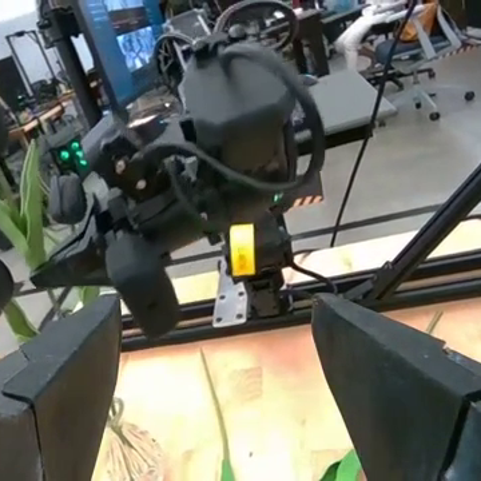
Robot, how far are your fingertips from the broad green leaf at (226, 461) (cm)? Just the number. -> 43.0
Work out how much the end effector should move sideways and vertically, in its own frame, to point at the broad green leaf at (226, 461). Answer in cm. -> 4.2 right / 33.2 down
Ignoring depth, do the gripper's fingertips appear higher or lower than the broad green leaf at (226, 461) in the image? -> higher
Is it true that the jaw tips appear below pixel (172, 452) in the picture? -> no
